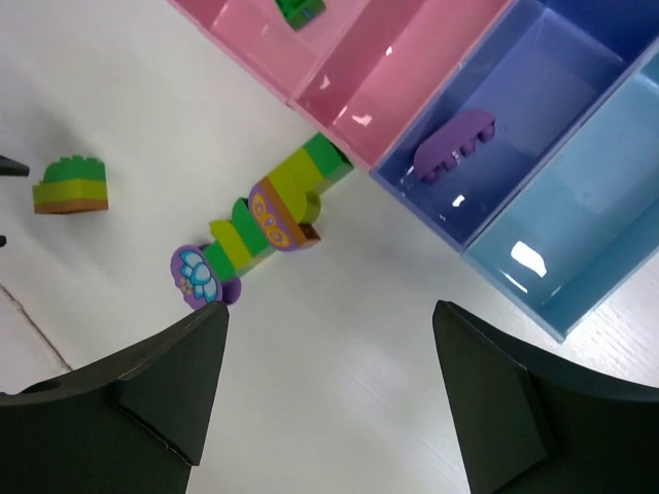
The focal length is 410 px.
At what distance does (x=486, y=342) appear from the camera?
10.2cm

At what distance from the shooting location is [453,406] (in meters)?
0.127

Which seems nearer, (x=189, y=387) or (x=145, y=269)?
(x=189, y=387)

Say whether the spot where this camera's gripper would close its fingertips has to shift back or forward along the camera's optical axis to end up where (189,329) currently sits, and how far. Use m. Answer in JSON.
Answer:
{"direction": "back", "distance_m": 0.038}

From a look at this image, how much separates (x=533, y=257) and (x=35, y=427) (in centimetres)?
30.1

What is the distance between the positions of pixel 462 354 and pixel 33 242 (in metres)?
0.502

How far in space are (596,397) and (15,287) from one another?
1.873 feet

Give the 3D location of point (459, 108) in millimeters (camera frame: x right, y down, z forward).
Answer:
(91, -106, 299)

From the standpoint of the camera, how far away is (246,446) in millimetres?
376

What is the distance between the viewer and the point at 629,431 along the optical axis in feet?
0.175

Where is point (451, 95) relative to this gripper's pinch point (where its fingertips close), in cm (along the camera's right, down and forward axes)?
(7.6, -12.2, 10.9)

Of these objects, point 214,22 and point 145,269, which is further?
point 145,269

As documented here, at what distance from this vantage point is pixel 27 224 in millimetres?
449

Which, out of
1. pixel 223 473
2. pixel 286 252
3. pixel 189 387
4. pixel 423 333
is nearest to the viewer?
pixel 189 387

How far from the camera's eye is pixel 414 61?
12.17 inches

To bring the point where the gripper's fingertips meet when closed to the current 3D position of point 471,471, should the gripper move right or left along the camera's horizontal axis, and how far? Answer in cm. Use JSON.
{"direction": "right", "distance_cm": 4.0}

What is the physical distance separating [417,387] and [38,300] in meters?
0.423

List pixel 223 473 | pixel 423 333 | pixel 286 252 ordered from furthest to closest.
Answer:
pixel 223 473 > pixel 286 252 > pixel 423 333

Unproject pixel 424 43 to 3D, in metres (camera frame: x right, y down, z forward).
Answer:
(0.067, -0.158, 0.306)

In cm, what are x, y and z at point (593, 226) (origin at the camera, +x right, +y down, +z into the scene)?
(17.8, -1.7, 27.8)

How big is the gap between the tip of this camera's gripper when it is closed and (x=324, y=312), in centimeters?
19.9

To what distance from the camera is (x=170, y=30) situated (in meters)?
0.377

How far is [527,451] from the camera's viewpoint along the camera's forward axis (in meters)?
0.080

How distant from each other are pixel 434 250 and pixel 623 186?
13.4 cm

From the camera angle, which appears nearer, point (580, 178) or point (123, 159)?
point (580, 178)

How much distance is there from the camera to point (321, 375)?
13.74 inches

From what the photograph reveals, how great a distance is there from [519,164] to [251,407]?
306 millimetres
